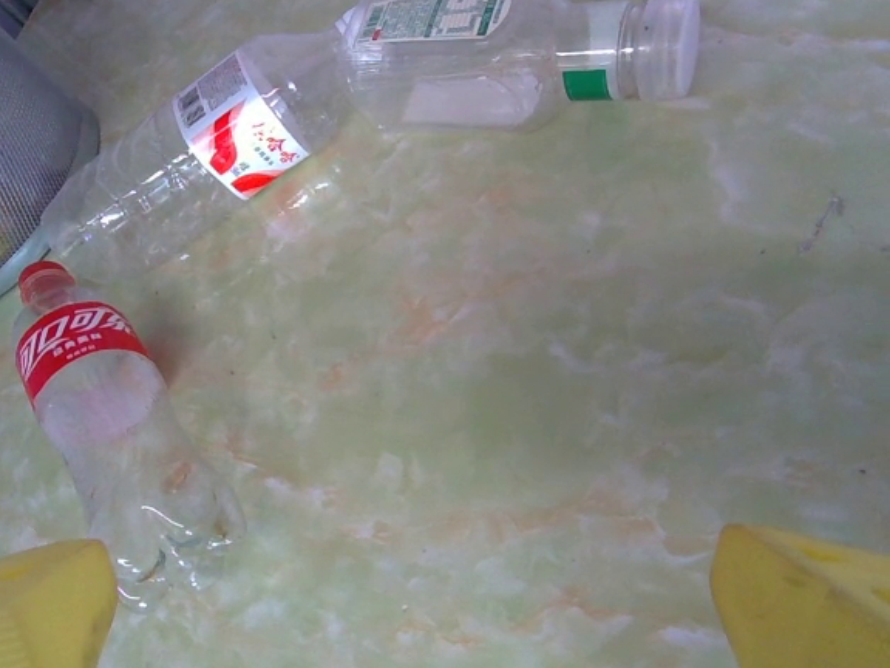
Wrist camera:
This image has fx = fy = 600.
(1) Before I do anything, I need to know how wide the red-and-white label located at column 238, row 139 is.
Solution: 4.8 cm
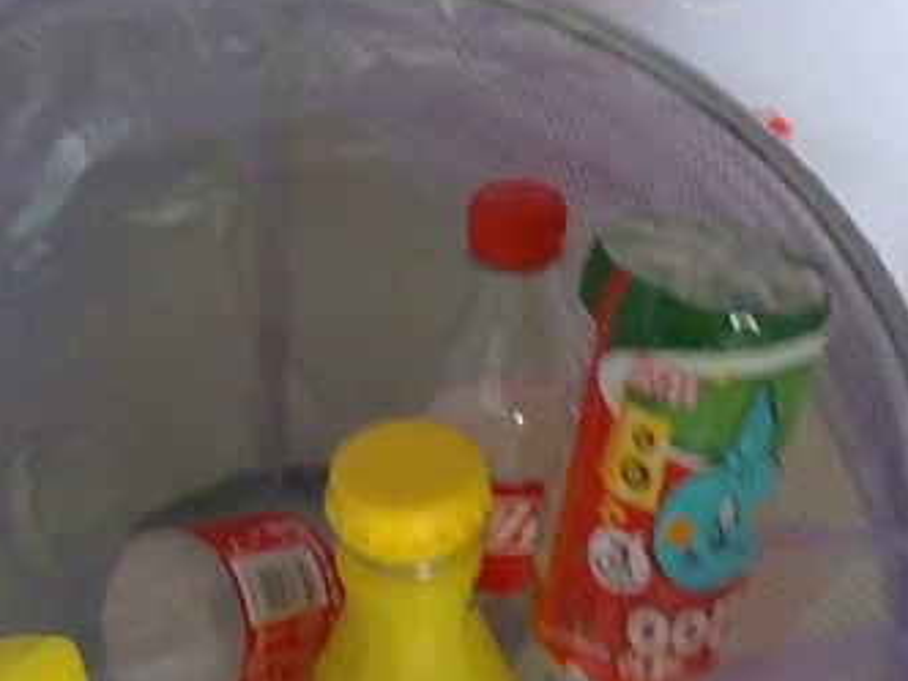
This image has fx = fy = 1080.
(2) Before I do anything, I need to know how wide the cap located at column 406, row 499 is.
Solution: 4.1 cm
